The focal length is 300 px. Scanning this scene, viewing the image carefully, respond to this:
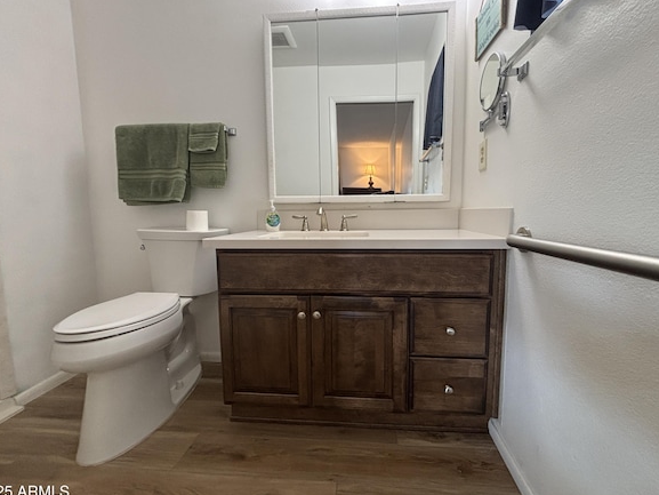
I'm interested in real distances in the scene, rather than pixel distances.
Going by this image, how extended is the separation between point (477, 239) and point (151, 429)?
4.85 ft

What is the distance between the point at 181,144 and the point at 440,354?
1610 mm

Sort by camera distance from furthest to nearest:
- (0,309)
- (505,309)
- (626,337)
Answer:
(0,309), (505,309), (626,337)

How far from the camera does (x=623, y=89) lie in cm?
54

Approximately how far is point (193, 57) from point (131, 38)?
356 mm

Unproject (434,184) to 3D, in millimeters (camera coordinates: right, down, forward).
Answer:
(559, -332, 1553)

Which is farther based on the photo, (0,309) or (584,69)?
(0,309)

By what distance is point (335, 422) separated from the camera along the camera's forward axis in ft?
4.08

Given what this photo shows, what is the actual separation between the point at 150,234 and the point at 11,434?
0.94 m

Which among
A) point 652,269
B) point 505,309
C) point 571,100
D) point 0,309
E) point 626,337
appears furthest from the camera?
point 0,309

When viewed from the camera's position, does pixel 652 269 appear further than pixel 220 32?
No

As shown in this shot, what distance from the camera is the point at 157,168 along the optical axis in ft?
5.38

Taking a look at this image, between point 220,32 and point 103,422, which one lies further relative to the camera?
point 220,32

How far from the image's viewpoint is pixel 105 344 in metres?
1.08

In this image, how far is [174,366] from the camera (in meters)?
1.51

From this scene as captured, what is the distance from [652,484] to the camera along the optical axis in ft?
1.62

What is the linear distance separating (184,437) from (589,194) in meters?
1.57

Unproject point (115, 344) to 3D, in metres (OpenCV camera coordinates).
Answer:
(-0.74, 0.34, 1.09)

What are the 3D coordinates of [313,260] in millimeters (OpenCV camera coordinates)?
(-57, 47, 1142)

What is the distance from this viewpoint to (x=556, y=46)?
29.1 inches

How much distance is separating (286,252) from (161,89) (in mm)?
1274

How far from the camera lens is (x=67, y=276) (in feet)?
5.58

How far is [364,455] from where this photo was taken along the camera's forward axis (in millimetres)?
1107
